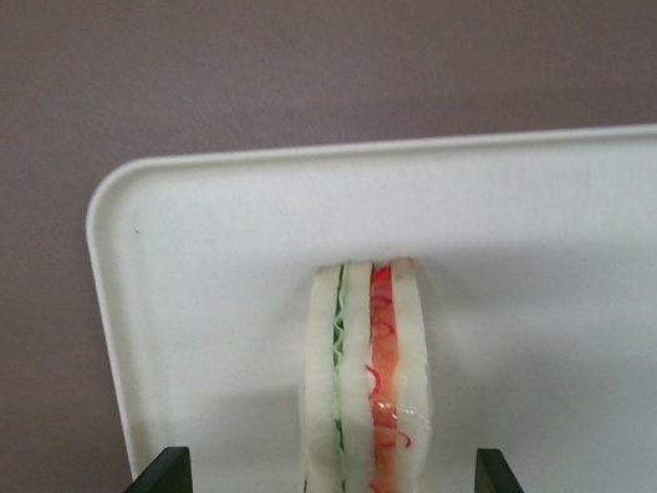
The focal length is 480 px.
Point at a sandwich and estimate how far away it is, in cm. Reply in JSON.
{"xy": [367, 420], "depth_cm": 17.1}
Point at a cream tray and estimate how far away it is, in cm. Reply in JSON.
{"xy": [595, 306], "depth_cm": 23.9}
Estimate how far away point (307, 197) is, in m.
0.225
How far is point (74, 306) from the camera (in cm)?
23.7
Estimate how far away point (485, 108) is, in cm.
22.0
